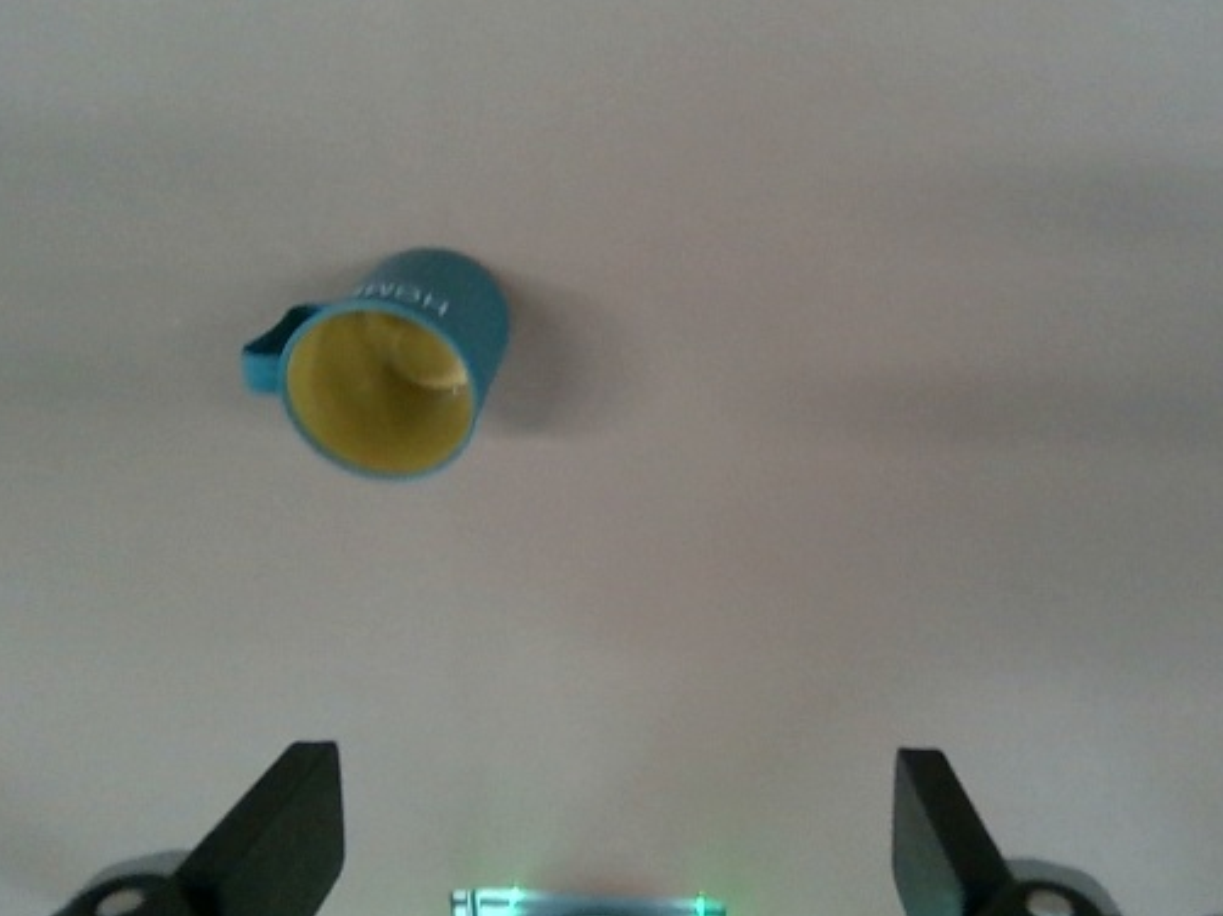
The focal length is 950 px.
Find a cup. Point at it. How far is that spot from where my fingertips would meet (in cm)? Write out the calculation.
Where the fingertips would meet: at (626, 768), depth ~ 16.4 cm
Cup: at (381, 373), depth ~ 47.4 cm
Ahead = object depth - fingertip depth = 47.4 - 16.4 = 31.0 cm
Right of the fingertips ~ -14.4 cm
Down from the fingertips ~ -8.6 cm
Distance = sqrt(ahead**2 + right**2 + down**2) = sqrt(31.0**2 + (-14.4)**2 + (-8.6)**2) = 35.2 cm
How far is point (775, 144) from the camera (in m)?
0.44
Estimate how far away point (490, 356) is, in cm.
43.1
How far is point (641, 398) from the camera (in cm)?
49.5
